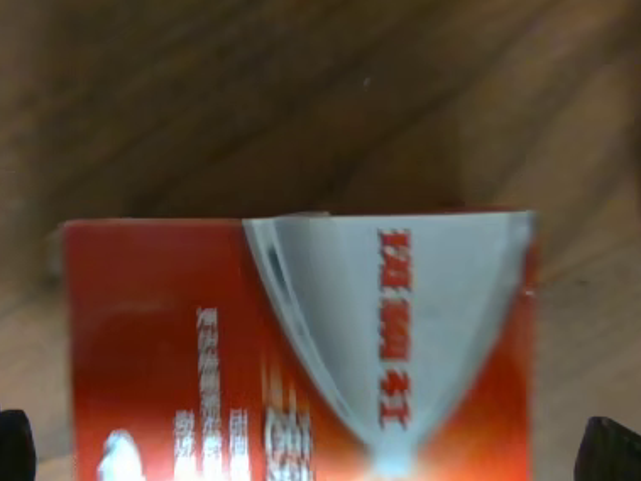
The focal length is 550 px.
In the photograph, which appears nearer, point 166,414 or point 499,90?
point 166,414

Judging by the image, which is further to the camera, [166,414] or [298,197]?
[298,197]

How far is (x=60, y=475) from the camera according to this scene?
0.133 metres

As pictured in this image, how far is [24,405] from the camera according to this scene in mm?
131

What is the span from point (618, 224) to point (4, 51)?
0.148 meters

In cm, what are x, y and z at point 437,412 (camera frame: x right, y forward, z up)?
(2.2, 10.1, -3.2)

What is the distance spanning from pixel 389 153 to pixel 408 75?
0.018 metres

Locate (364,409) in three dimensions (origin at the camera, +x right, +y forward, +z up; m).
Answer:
(0.008, 0.100, -0.031)

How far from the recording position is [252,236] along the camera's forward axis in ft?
0.320

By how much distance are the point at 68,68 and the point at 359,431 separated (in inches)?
3.96

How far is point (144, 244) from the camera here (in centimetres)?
9.7

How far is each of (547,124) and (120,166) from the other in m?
0.100

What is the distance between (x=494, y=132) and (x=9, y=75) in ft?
0.367

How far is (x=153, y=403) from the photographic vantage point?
0.098m

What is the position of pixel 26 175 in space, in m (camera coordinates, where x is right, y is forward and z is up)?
(-0.068, 0.125, 0.015)

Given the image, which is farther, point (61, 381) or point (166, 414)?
point (61, 381)

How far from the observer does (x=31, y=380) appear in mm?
130

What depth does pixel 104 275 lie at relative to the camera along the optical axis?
9.7cm

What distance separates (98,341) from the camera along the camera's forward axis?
9.7 cm

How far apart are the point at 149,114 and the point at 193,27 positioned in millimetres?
22

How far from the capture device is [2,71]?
0.122 meters
